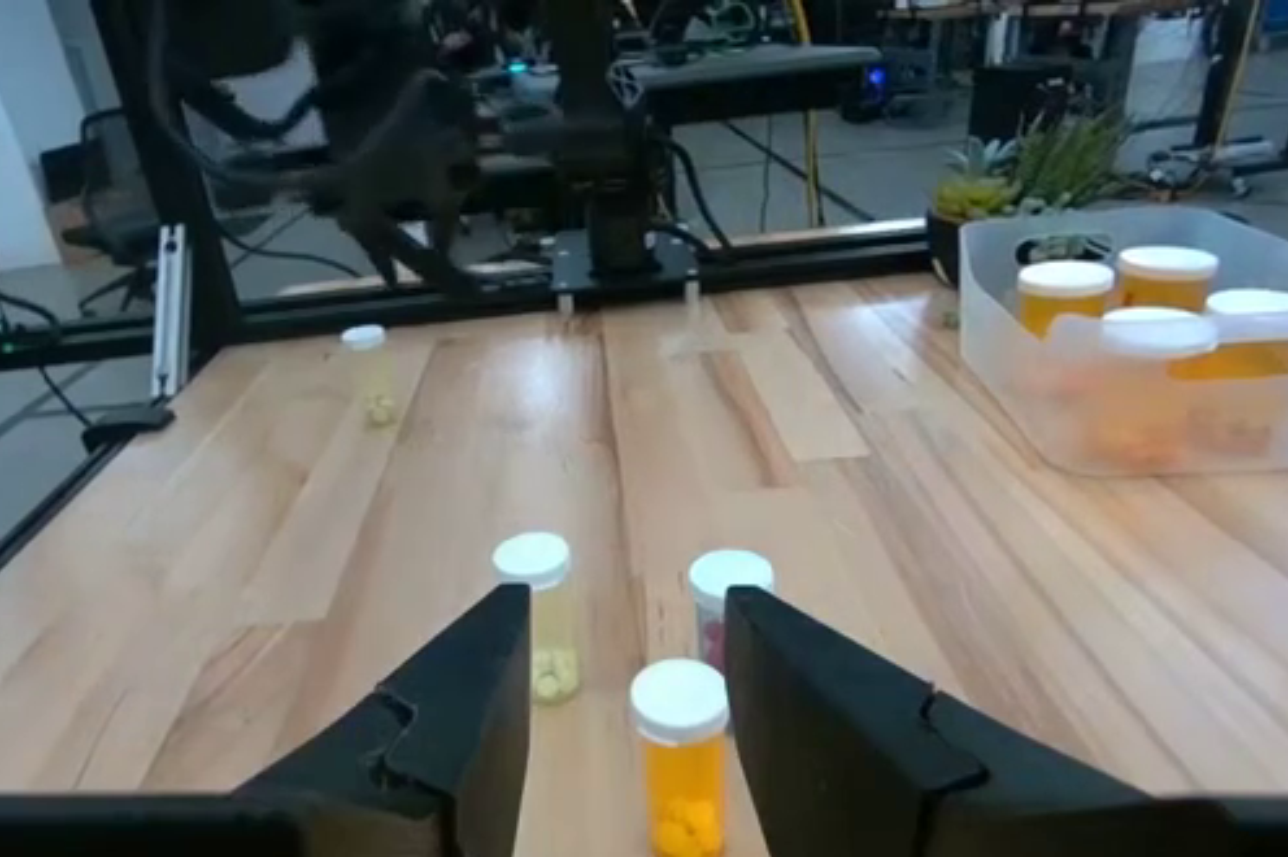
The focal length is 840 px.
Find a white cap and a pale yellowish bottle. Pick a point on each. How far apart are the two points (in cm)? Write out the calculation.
White cap: pixel (681, 710), depth ≈ 22.2 cm
Pale yellowish bottle: pixel (531, 557), depth ≈ 29.2 cm
Gap in the image plane ≈ 5.4 cm
Depth gap = 29.2 - 22.2 = 7.0 cm
Total distance = √(gap in the image plane² + depth gap²) = √(5.4² + 7.0²) = 8.8 cm
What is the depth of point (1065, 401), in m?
0.400
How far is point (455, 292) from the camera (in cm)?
72.5
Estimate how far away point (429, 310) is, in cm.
71.9
